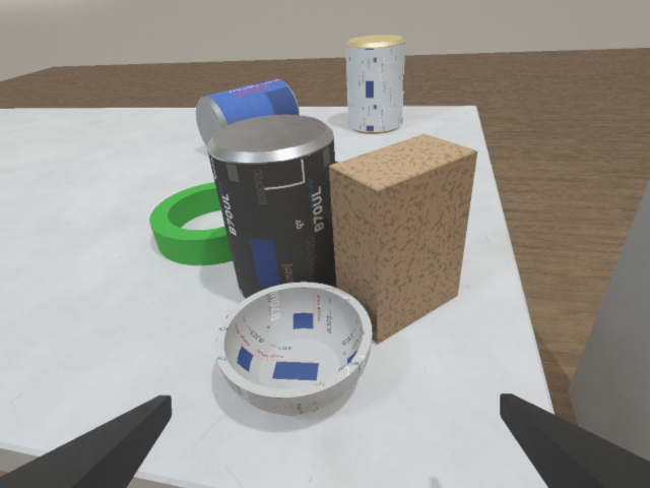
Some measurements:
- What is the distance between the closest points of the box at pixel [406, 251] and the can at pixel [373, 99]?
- 29.5cm
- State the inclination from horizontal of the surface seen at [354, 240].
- 90 degrees
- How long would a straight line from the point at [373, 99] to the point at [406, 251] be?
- 35.6cm
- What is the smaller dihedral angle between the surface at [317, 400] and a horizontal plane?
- 83 degrees
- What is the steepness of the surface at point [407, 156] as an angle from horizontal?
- 0 degrees
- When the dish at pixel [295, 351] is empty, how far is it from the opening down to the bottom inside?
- 2.9cm
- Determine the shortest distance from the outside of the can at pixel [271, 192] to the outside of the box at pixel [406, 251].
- 1.1cm
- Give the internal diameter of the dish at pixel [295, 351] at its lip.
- 7.2cm
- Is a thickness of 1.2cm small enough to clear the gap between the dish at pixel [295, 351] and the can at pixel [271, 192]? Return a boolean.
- false
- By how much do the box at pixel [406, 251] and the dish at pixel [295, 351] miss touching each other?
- 0.6cm
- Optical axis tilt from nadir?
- 57 degrees
